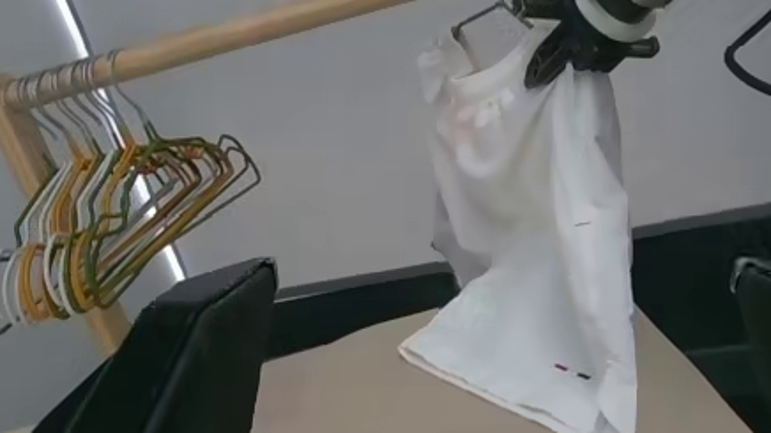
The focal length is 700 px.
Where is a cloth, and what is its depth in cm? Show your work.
Pixel: (534, 336)
Edge pixels: (518, 46), (518, 412)
Size in the image = 412 - 46 = 366 px
Physical size ≈ 29.2 cm
Distance from the camera = focal length × physical size / size in the image = 700 × 29.2 / 366 = 55.8 cm
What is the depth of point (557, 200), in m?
0.52
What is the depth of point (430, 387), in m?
0.56
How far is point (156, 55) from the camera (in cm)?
64.4
